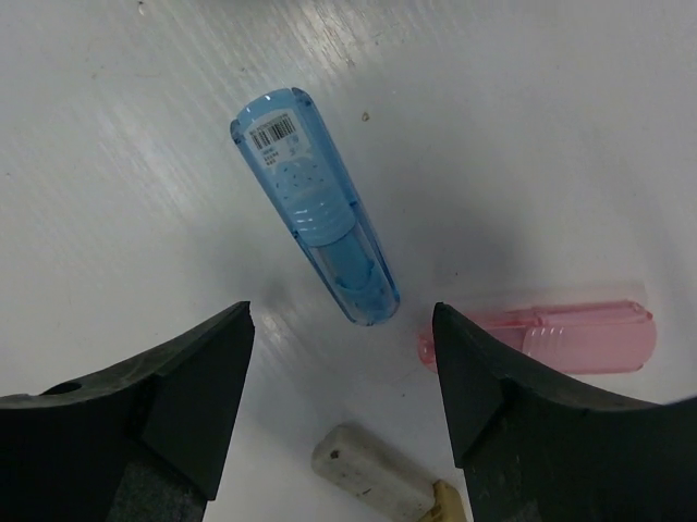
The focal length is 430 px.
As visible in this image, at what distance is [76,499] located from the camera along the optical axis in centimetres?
6.1

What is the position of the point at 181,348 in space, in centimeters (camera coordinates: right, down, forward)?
(-4.1, 2.1, 9.8)

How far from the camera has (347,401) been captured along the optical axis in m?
0.17

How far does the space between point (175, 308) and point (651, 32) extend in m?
0.18

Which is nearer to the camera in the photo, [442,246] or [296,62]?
[296,62]

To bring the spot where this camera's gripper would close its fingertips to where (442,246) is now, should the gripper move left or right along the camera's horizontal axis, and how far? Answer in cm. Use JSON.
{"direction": "right", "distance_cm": 3.6}

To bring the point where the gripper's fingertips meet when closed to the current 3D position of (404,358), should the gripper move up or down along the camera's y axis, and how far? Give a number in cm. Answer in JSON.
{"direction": "down", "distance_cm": 2.0}

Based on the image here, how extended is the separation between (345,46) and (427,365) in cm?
11.7

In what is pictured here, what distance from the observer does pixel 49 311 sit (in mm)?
160

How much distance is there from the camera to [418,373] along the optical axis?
17.0 centimetres

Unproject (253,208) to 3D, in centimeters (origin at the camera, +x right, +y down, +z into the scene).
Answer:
(-3.6, -1.7, 14.7)

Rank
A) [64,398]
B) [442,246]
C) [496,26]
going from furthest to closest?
[442,246], [496,26], [64,398]

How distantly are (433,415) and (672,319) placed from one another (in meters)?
0.10

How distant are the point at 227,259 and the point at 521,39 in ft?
0.40

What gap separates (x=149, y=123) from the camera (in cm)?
13.7

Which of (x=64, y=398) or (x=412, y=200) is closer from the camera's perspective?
(x=64, y=398)

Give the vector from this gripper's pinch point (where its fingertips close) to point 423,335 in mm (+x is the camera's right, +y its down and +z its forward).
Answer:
(31, 10, 14)

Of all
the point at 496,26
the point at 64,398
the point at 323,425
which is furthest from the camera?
the point at 323,425

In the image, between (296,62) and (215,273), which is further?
(215,273)

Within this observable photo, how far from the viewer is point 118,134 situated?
138mm

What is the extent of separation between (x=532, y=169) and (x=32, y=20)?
6.38 inches

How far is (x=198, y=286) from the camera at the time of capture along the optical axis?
0.515ft

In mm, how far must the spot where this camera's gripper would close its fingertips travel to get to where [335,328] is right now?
16

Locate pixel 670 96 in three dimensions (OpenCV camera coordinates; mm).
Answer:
(100, -52, 135)

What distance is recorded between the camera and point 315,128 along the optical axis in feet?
0.42

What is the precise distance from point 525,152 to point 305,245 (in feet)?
0.26

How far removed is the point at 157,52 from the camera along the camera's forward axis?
0.13 meters
